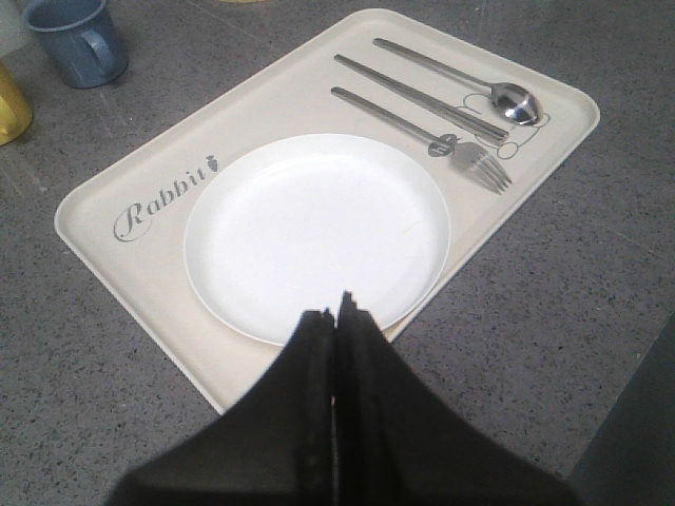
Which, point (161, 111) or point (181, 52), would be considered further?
point (181, 52)

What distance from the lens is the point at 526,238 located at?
0.367m

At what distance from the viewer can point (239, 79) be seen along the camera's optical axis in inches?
19.69

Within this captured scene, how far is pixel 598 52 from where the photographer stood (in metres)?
0.490

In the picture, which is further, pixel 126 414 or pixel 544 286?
pixel 544 286

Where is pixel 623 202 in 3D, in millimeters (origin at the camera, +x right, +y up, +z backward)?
(208, 20, -380)

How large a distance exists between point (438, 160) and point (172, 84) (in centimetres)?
26.8

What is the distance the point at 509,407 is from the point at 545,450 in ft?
0.090

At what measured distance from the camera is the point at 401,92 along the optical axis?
0.468 m

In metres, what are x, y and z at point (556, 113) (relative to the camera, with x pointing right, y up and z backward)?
(0.184, 0.098, -0.439)

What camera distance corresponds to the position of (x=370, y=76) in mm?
484

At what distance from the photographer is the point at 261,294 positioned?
345 millimetres

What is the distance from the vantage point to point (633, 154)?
40.8cm

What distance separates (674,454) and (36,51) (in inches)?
25.50

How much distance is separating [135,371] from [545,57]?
43.9 centimetres

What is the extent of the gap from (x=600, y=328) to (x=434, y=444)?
11.83 inches

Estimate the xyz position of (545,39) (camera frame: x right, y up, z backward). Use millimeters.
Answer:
(201, 185, -506)

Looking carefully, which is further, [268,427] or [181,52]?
[181,52]

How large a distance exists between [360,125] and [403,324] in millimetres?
195

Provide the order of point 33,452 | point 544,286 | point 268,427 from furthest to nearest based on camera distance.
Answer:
point 544,286, point 33,452, point 268,427

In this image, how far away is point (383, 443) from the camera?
0.066m

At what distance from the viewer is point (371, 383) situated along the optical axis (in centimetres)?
8.1

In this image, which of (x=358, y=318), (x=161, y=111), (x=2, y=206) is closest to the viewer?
(x=358, y=318)
